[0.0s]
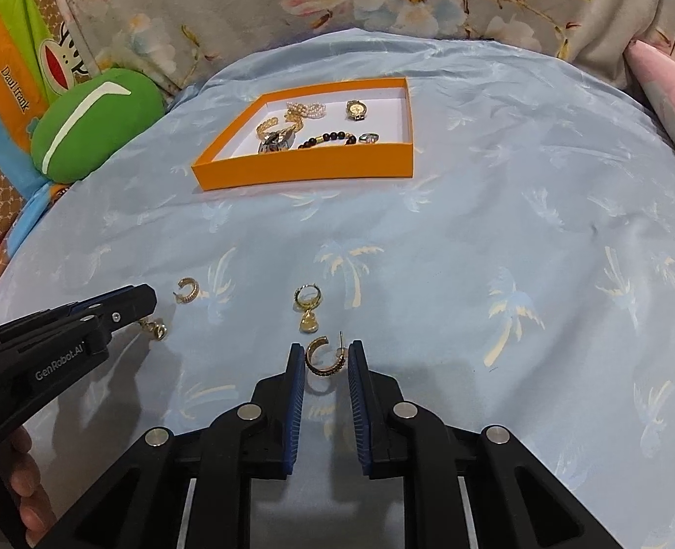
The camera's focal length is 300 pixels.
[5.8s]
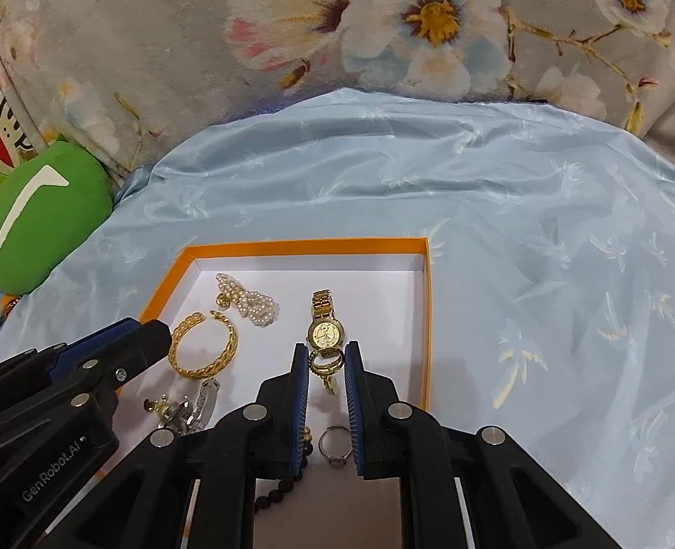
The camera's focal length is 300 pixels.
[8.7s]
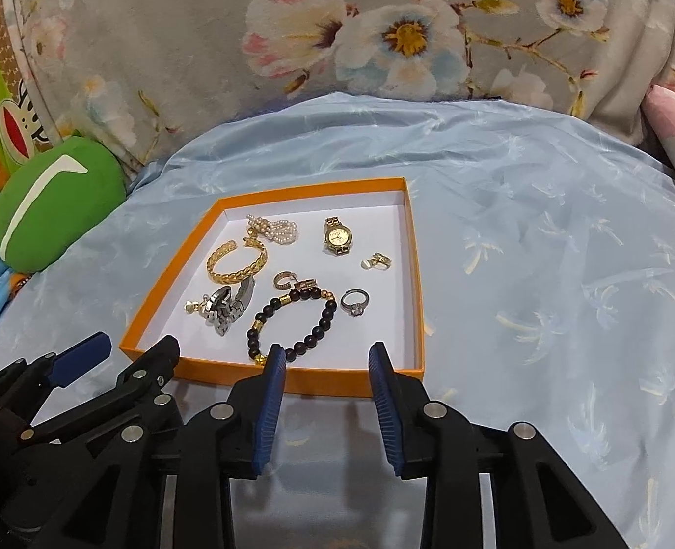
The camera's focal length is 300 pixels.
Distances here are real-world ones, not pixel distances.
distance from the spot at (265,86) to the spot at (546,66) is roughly 0.49 meters
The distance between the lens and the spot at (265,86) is 0.44 meters.
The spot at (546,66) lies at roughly 0.33 meters from the camera.
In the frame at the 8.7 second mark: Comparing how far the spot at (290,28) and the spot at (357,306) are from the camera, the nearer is the spot at (357,306).
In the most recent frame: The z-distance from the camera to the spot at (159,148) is 0.52 meters.
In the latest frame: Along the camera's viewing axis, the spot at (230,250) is 0.29 meters out.
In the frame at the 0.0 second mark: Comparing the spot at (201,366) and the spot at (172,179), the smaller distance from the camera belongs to the spot at (201,366).
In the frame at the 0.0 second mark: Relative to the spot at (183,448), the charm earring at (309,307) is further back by 0.10 meters.
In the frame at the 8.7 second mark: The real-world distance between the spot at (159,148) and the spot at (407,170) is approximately 0.50 meters.
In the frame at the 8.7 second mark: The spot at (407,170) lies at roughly 0.35 meters from the camera.
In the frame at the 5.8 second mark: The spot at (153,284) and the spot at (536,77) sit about 0.54 meters from each other.
